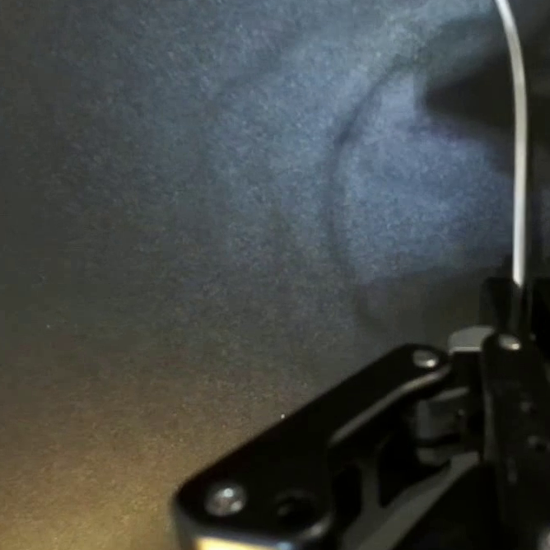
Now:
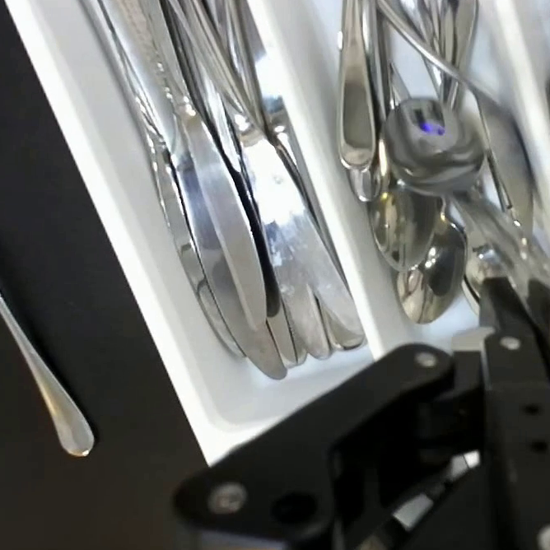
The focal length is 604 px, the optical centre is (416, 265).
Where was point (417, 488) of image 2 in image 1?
on the gripper
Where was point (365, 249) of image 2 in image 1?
out of view
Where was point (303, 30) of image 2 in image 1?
out of view
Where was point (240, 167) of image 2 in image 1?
out of view
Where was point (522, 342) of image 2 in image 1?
on the gripper
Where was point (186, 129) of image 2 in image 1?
out of view
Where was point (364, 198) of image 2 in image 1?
out of view
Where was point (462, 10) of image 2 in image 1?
out of view
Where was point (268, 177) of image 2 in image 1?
out of view
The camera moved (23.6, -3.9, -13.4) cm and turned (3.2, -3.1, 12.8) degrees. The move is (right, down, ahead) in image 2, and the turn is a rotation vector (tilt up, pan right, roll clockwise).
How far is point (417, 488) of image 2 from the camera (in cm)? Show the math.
In image 1: it moves with the camera, so can't triangulate
Depth by eye ~ 11.9 cm
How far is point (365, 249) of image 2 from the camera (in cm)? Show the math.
In image 1: out of view, so can't triangulate
Depth by eye ~ 27.0 cm
